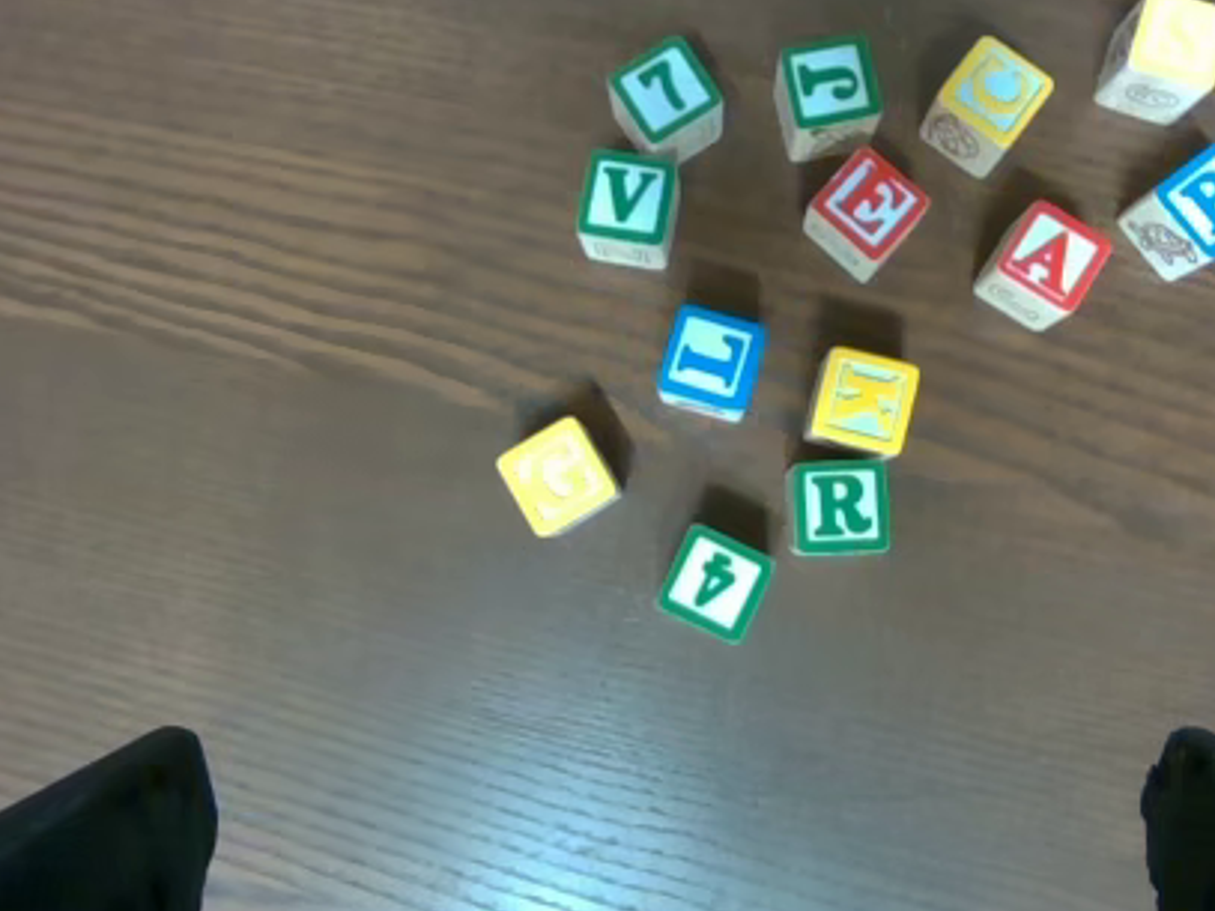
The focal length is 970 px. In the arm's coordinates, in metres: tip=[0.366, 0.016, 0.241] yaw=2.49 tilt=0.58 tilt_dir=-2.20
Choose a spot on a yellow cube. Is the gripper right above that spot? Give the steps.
Yellow cube: at (559, 482)
Spot straight below the gripper: (675, 623)
Error right in the picture ≈ -0.039 m
Error up in the picture ≈ 0.047 m
Picture right, in the arm's axes = (cos(yaw), sin(yaw)) = (cos(2.49), sin(2.49)) = (-0.795, 0.606)
Picture up, in the arm's axes = (-sin(yaw), cos(yaw)) = (-0.606, -0.795)
Move = error right × picture right + error up × picture up = -0.039 × (-0.795, 0.606) + 0.047 × (-0.606, -0.795) = (0.003, -0.061) m
Target = tip + move = (0.366, 0.016) + (0.003, -0.061) = (0.369, -0.045) m
Length of the move = √(0.003² + (-0.061)²) = 0.061 m
Lined up (within 0.02 m)? 0.061 ≥ 0.02, so no
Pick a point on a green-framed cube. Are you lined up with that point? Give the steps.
Green-framed cube: at (634, 183)
Spot straight below the gripper: (675, 623)
Error right in the picture ≈ -0.015 m
Error up in the picture ≈ 0.148 m
Picture right, in the arm's axes = (cos(yaw), sin(yaw)) = (cos(2.49), sin(2.49)) = (-0.795, 0.606)
Picture up, in the arm's axes = (-sin(yaw), cos(yaw)) = (-0.606, -0.795)
Move = error right × picture right + error up × picture up = -0.015 × (-0.795, 0.606) + 0.148 × (-0.606, -0.795) = (-0.078, -0.127) m
Target = tip + move = (0.366, 0.016) + (-0.078, -0.127) = (0.288, -0.111) m
Length of the move = √((-0.078)² + (-0.127)²) = 0.149 m
Lined up (within 0.02 m)? 0.149 ≥ 0.02, so no
